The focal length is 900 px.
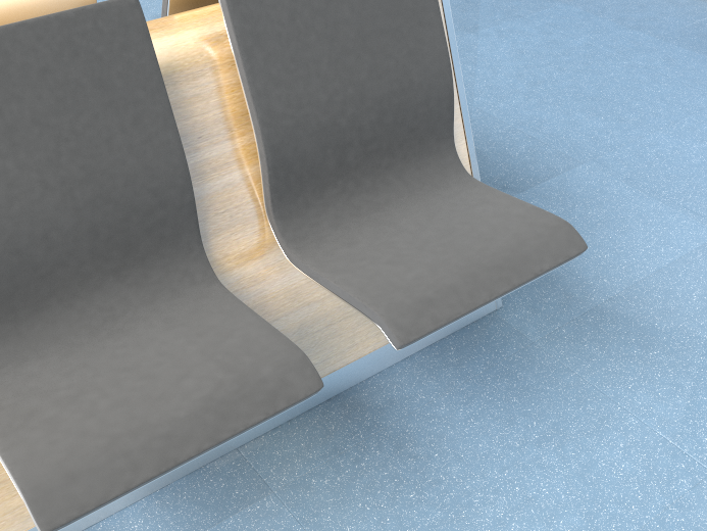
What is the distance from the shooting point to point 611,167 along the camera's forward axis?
2.82 meters

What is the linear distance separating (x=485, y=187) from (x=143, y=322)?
0.81 metres

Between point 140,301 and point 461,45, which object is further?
point 461,45

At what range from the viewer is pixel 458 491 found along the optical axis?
1.82 metres

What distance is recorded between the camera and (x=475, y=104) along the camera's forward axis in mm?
3167

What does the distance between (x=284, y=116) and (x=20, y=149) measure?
19.8 inches

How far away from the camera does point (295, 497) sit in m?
1.81

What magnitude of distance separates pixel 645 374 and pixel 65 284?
1.29 m

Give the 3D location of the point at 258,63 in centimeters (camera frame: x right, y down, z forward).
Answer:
(-18, -38, 170)

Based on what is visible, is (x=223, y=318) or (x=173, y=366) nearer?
(x=173, y=366)

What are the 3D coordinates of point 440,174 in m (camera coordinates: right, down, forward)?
(0.19, -0.20, 2.03)

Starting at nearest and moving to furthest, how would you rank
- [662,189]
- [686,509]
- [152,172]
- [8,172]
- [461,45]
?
1. [8,172]
2. [152,172]
3. [686,509]
4. [662,189]
5. [461,45]

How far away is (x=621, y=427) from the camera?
195cm

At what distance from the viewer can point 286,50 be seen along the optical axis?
1.73m

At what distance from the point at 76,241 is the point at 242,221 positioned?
36cm

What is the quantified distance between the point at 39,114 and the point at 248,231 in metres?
0.50

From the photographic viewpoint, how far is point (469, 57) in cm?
349

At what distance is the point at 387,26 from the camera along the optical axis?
1.85 metres

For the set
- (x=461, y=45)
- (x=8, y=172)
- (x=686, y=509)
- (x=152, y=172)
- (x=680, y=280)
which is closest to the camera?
(x=8, y=172)

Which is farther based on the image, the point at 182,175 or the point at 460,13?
the point at 460,13

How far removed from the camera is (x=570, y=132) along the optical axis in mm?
3004

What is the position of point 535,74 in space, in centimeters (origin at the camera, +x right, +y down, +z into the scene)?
(68, -71, 337)

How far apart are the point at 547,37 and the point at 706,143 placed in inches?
37.5
